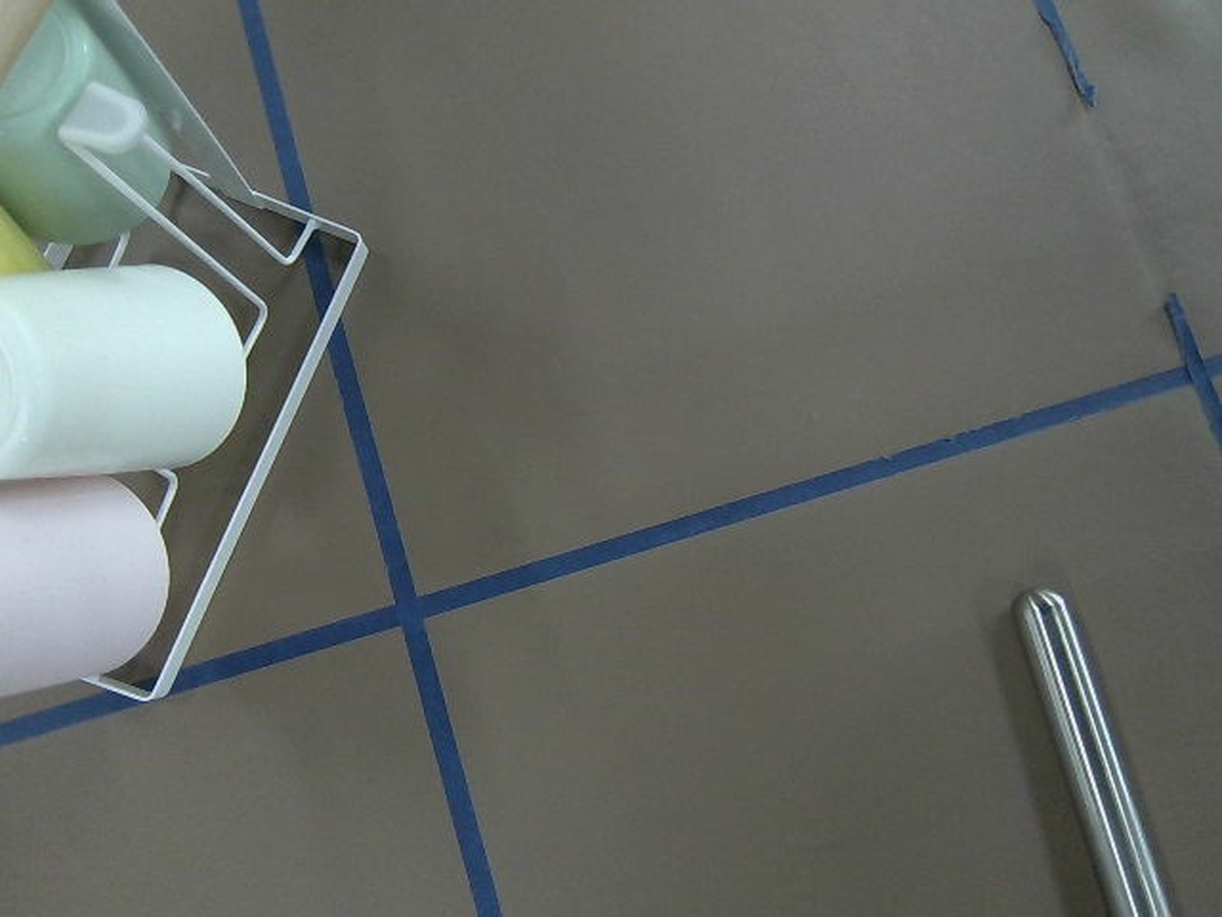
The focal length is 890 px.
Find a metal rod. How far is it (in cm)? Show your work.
Position in the image: (1127, 868)
Endpoints: (1065, 765), (1115, 748)
Size in pixels = √((1115 − 1065)² + (765 − 748)²) = 53 px
Real size ≈ 2.4 cm
Depth = focal length × real size / size in pixels = 890 × 2.4 / 53 = 40.3 cm
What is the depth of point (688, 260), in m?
0.434
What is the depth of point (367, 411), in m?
0.413
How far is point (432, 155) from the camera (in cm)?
43.5
